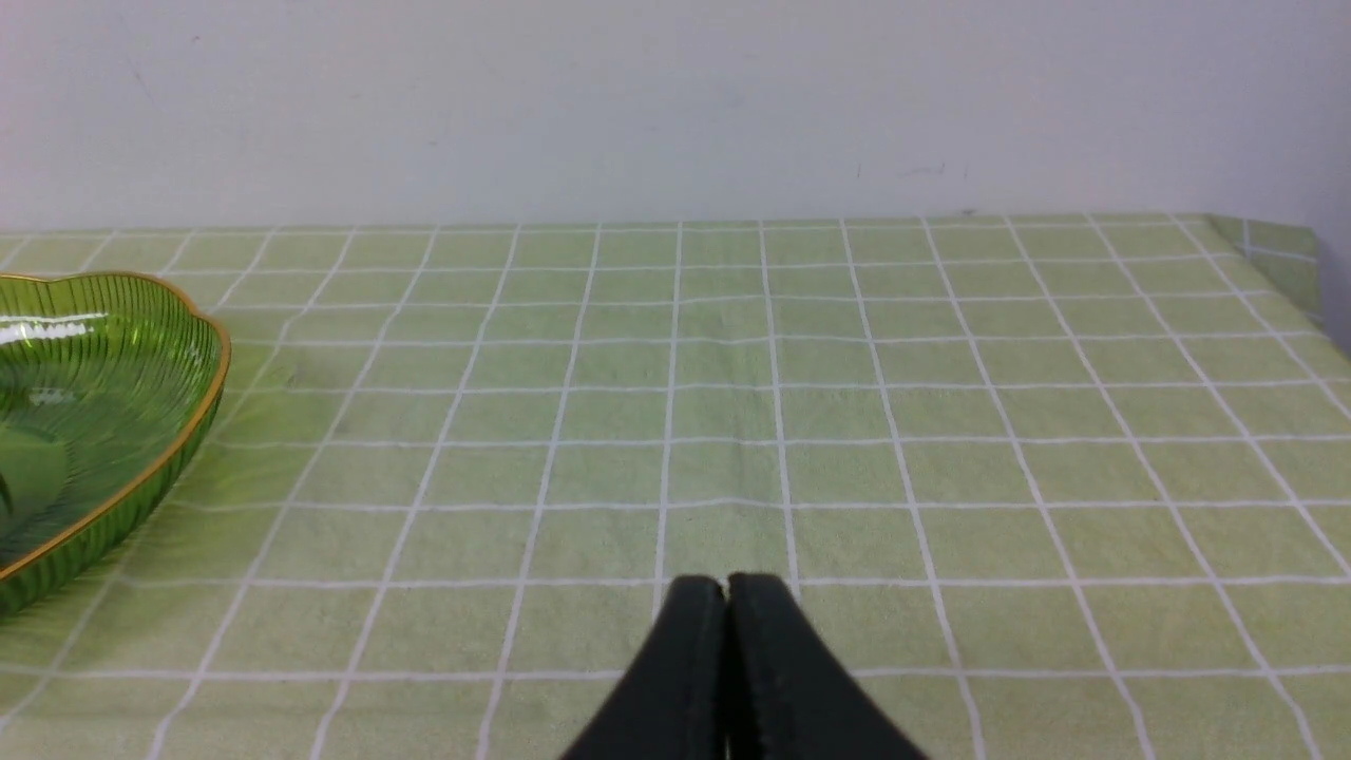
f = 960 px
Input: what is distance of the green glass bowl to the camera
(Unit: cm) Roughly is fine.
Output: 43 centimetres from the camera.
